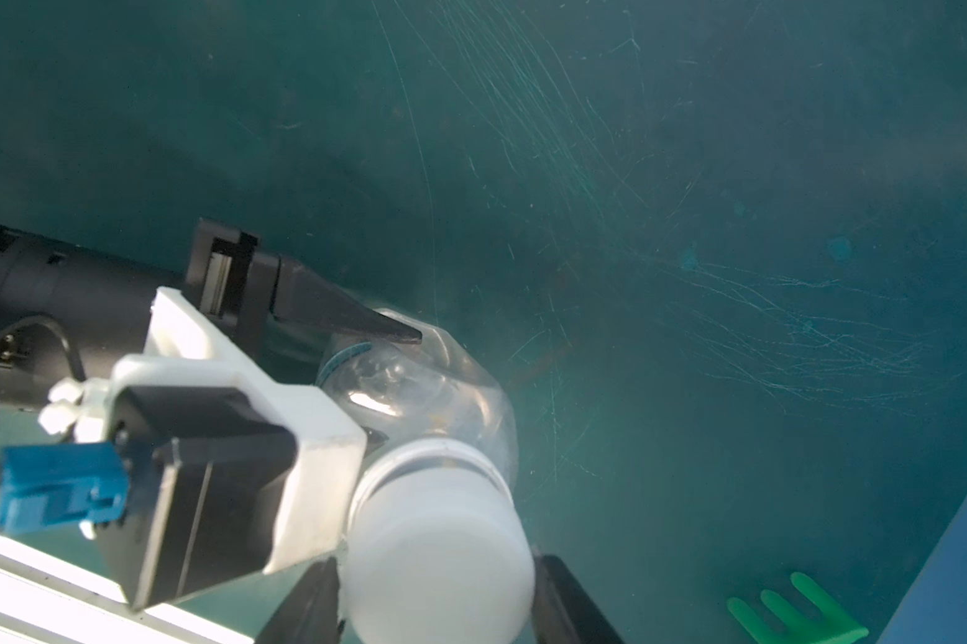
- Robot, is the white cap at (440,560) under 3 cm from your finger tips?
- yes
